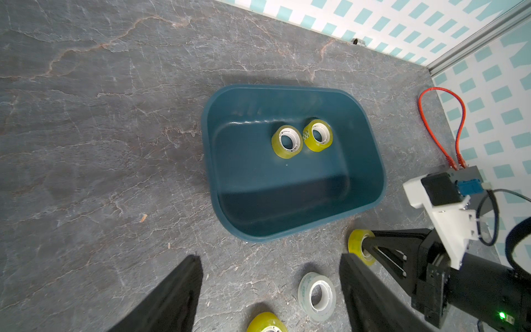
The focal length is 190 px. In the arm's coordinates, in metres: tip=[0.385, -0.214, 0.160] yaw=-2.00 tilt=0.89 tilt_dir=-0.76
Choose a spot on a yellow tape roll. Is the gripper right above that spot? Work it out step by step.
Yellow tape roll: at (268, 318)
Where the gripper would land: (221, 247)
Offset right in the picture ≈ 0.057 m
Offset up in the picture ≈ -0.071 m
Picture right, in the arm's axes = (cos(yaw), sin(yaw)) = (cos(-2.00), sin(-2.00)) = (-0.416, -0.909)
Picture up, in the arm's axes = (-sin(yaw), cos(yaw)) = (0.909, -0.416)
Move = offset right × picture right + offset up × picture up = 0.057 × (-0.416, -0.909) + (-0.071) × (0.909, -0.416) = (-0.088, -0.022) m
New position = tip + move = (0.385, -0.214) + (-0.088, -0.022) = (0.297, -0.236) m
Distance to move = √((-0.088)² + (-0.022)²) = 0.091 m
Lined up (within 0.02 m)? 0.091 ≥ 0.02, so no
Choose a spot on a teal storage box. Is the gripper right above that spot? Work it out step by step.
Teal storage box: at (275, 196)
Where the gripper would land: (221, 247)
Offset right in the picture ≈ 0.070 m
Offset up in the picture ≈ 0.062 m
Picture right, in the arm's axes = (cos(yaw), sin(yaw)) = (cos(-2.00), sin(-2.00)) = (-0.416, -0.909)
Picture up, in the arm's axes = (-sin(yaw), cos(yaw)) = (0.909, -0.416)
Move = offset right × picture right + offset up × picture up = 0.070 × (-0.416, -0.909) + 0.062 × (0.909, -0.416) = (0.027, -0.089) m
New position = tip + move = (0.385, -0.214) + (0.027, -0.089) = (0.412, -0.303) m
Distance to move = √(0.027² + (-0.089)²) = 0.093 m
Lined up (within 0.02 m)? 0.093 ≥ 0.02, so no
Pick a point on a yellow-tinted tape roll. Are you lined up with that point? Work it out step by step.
Yellow-tinted tape roll: at (318, 125)
Where the gripper would land: (221, 247)
Offset right in the picture ≈ 0.142 m
Offset up in the picture ≈ 0.176 m
Picture right, in the arm's axes = (cos(yaw), sin(yaw)) = (cos(-2.00), sin(-2.00)) = (-0.416, -0.909)
Picture up, in the arm's axes = (-sin(yaw), cos(yaw)) = (0.909, -0.416)
Move = offset right × picture right + offset up × picture up = 0.142 × (-0.416, -0.909) + 0.176 × (0.909, -0.416) = (0.101, -0.202) m
New position = tip + move = (0.385, -0.214) + (0.101, -0.202) = (0.486, -0.416) m
Distance to move = √(0.101² + (-0.202)²) = 0.226 m
Lined up (within 0.02 m)? 0.226 ≥ 0.02, so no
